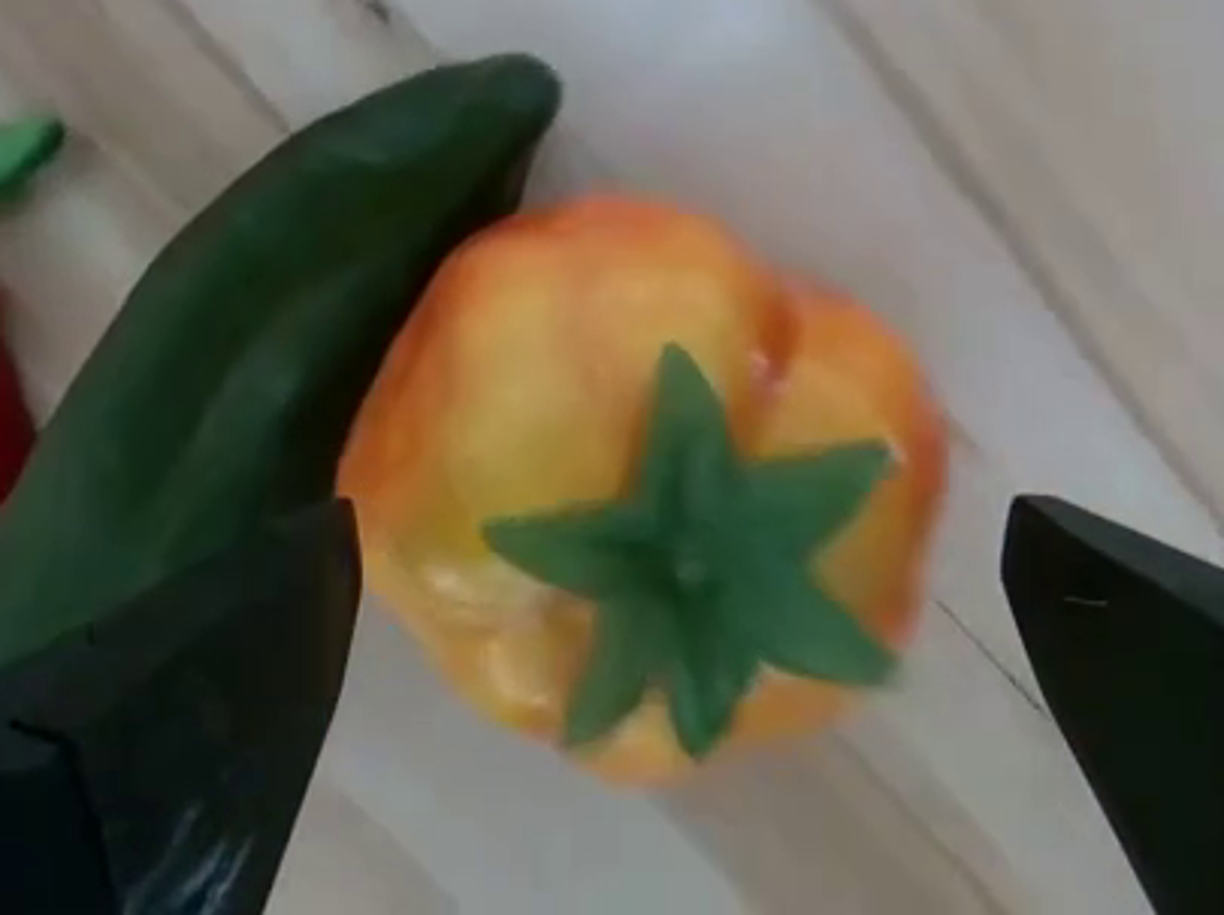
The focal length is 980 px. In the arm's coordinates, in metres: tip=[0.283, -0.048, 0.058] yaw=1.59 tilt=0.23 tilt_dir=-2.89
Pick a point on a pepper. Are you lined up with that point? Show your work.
Pepper: at (645, 460)
Going straight down, the gripper lands at: (693, 541)
Gap right in the picture ≈ -0.005 m
Gap up in the picture ≈ 0.010 m
Picture right, in the arm's axes = (cos(yaw), sin(yaw)) = (cos(1.59), sin(1.59)) = (-0.019, 1.000)
Picture up, in the arm's axes = (-sin(yaw), cos(yaw)) = (-1.000, -0.019)
Move = gap right × picture right + gap up × picture up = -0.005 × (-0.019, 1.000) + 0.010 × (-1.000, -0.019) = (-0.010, -0.005) m
Goal = tip + move = (0.283, -0.048) + (-0.010, -0.005) = (0.273, -0.053) m
Distance to move = √((-0.010)² + (-0.005)²) = 0.011 m
Lined up (within 0.02 m)? 0.011 < 0.02, so yes
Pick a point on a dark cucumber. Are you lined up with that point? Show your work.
Dark cucumber: at (194, 433)
Going straight down, the gripper lands at: (693, 541)
Gap right in the picture ≈ -0.073 m
Gap up in the picture ≈ 0.005 m
Picture right, in the arm's axes = (cos(yaw), sin(yaw)) = (cos(1.59), sin(1.59)) = (-0.019, 1.000)
Picture up, in the arm's axes = (-sin(yaw), cos(yaw)) = (-1.000, -0.019)
Move = gap right × picture right + gap up × picture up = -0.073 × (-0.019, 1.000) + 0.005 × (-1.000, -0.019) = (-0.004, -0.073) m
Goal = tip + move = (0.283, -0.048) + (-0.004, -0.073) = (0.279, -0.121) m
Distance to move = √((-0.004)² + (-0.073)²) = 0.073 m
Lined up (within 0.02 m)? 0.073 ≥ 0.02, so no
